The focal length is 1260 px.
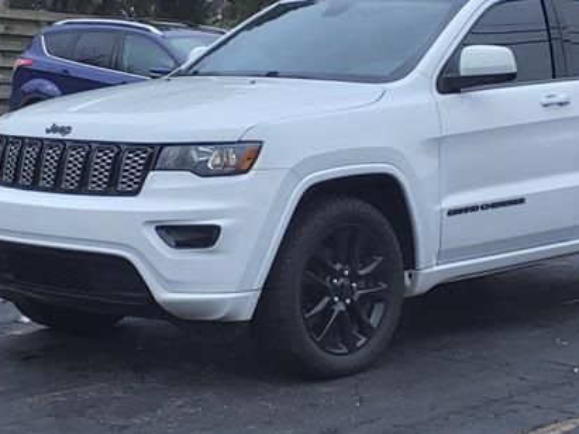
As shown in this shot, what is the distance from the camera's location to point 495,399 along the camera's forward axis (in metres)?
5.44

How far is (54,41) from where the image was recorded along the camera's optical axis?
15320 mm

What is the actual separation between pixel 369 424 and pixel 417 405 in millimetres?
357

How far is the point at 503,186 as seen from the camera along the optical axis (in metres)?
6.27

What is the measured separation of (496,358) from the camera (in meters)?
6.19

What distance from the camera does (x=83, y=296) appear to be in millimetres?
5541

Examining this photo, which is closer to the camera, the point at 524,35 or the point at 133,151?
the point at 133,151

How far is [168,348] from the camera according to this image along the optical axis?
6.48 meters

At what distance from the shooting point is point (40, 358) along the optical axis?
6352mm

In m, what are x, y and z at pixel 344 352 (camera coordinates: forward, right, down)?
(5.73, 0.25, 0.61)

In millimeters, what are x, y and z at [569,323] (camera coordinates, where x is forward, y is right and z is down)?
(7010, 1561, 593)

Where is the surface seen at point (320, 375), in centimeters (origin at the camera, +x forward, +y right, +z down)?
(564, 14, 70)

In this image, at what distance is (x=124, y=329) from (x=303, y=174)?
6.55 ft

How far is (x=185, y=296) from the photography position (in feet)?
17.3

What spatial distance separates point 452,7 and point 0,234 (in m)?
2.52

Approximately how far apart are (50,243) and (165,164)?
2.16 feet

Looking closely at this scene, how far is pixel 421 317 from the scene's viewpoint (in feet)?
23.5

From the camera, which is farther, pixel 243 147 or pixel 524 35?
pixel 524 35

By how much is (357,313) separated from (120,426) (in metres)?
1.21

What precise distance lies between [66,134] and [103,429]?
4.31 feet
